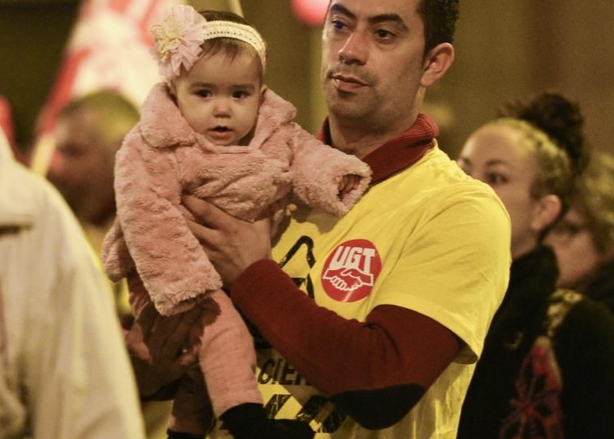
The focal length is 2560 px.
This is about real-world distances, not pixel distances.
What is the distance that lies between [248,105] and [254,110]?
57mm

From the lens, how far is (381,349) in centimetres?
572

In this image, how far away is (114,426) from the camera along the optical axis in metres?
4.81

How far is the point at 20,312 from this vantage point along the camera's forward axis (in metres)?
4.73

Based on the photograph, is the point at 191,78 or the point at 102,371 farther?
the point at 191,78

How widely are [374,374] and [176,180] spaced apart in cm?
96

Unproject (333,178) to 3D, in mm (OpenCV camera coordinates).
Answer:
(66, -101, 6294)

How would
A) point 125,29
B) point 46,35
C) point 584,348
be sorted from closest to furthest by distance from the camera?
point 584,348
point 125,29
point 46,35

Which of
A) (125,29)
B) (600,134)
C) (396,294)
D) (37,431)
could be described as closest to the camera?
(37,431)

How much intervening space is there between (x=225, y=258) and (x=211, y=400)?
352 millimetres

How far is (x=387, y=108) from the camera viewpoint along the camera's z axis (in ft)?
21.6

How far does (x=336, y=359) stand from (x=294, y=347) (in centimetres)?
11

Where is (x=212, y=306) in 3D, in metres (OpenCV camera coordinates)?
(-0.23, 0.21, 6.30)

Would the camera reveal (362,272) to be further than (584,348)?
No

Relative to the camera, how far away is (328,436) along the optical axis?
6057 mm

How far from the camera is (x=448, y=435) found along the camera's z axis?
6443 millimetres

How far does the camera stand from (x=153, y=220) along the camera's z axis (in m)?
6.27

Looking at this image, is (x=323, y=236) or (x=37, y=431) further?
(x=323, y=236)

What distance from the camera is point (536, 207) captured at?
872 cm

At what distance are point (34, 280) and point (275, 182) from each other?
1.72 metres

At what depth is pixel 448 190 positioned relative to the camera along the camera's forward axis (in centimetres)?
622

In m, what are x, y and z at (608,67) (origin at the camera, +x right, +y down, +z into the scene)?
(2.77, -1.39, 23.55)

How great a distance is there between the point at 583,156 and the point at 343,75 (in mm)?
2948
